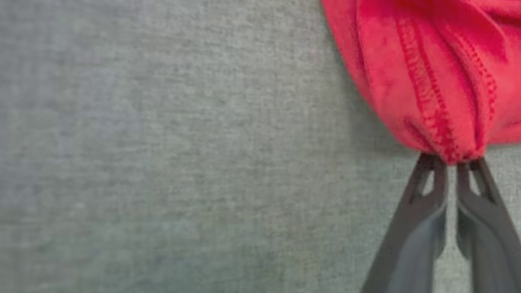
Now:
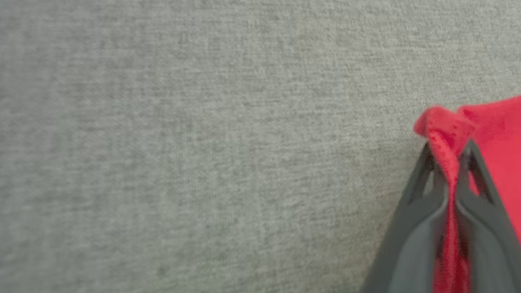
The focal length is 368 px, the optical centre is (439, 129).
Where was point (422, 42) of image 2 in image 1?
out of view
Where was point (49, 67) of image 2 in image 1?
out of view
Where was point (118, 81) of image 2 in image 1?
out of view
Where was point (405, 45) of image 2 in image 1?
out of view
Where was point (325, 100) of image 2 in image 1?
out of view
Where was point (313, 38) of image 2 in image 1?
out of view
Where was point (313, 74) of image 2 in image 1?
out of view
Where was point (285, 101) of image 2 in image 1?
out of view
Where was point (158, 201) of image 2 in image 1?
out of view
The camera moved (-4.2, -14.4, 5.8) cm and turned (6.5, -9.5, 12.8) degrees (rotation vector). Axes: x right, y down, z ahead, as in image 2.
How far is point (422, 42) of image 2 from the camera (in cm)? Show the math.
In image 1: out of view, so can't triangulate
Estimated depth ≈ 14.2 cm
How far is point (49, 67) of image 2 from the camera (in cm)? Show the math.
In image 1: out of view, so can't triangulate
Estimated depth ≈ 9.4 cm
